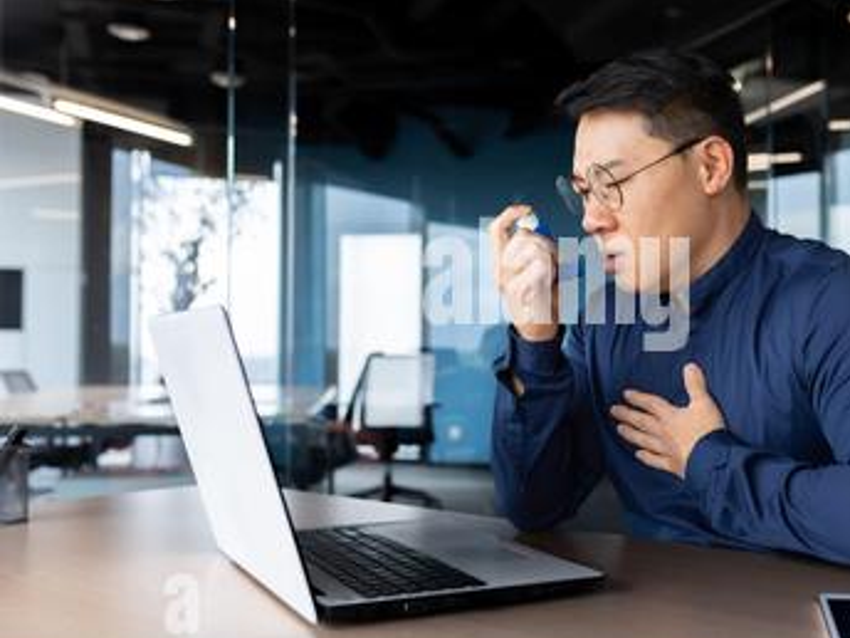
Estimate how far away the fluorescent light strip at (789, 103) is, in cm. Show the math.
Endpoints: (745, 120), (825, 82)
True size ~ 45.1 cm
Size in pixels = sqrt((825 - 745)**2 + (120 - 82)**2) = 89 px
Focal length ~ 990 px
Distance = focal length * true size / size in pixels = 990 * 45.1 / 89 = 501.7 cm
